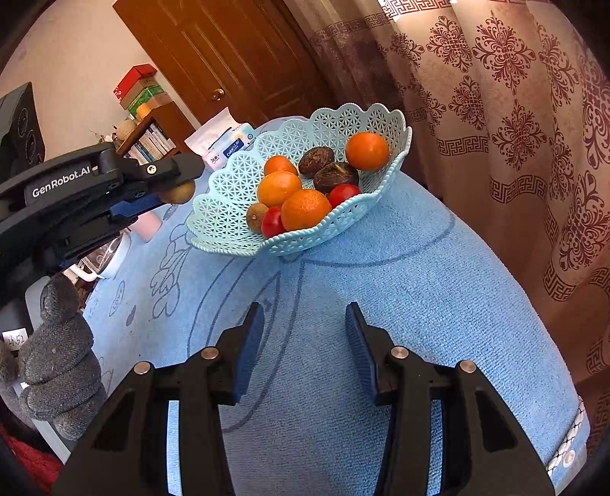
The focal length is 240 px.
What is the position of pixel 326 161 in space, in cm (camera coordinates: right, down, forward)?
(2.4, -9.0, 22.7)

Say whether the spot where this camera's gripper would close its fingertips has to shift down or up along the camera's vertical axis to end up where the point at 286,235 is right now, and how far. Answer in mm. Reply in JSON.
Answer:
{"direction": "up", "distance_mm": 44}

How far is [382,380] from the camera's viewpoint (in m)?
0.065

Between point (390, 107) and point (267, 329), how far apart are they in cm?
91.8

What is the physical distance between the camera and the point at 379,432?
7.5 cm

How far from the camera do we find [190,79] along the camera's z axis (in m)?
0.949

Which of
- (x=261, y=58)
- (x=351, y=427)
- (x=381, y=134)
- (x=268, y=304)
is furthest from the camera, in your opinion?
(x=261, y=58)

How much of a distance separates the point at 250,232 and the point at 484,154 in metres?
0.637

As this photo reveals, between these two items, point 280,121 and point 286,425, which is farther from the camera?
point 280,121

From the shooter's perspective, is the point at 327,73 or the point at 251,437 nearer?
the point at 251,437

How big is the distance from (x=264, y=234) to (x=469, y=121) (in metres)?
0.593

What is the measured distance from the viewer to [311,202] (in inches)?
6.44

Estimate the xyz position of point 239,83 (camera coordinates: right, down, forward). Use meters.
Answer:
(-0.341, -0.907, 1.009)

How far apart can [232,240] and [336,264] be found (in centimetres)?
10.0

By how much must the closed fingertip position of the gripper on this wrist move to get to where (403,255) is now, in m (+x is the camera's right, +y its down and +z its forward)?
(0.062, -0.033, 0.008)

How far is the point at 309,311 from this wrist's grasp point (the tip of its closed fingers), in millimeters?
16

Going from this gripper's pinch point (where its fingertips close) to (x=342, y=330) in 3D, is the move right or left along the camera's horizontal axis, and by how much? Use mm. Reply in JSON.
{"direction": "right", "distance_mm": 21}

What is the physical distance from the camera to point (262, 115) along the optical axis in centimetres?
115.3

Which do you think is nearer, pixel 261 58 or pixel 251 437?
pixel 251 437

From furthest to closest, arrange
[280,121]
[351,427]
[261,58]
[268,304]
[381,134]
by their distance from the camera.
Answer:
[261,58] → [280,121] → [381,134] → [268,304] → [351,427]

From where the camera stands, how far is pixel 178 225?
37.7 centimetres

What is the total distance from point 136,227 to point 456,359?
0.558 meters

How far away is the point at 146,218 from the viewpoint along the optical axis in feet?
1.403

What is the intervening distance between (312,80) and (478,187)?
0.991 m

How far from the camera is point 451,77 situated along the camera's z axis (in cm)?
34.7

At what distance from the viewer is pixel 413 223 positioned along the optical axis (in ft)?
0.487

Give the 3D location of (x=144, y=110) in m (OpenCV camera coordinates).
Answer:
(-0.833, -0.736, 0.857)
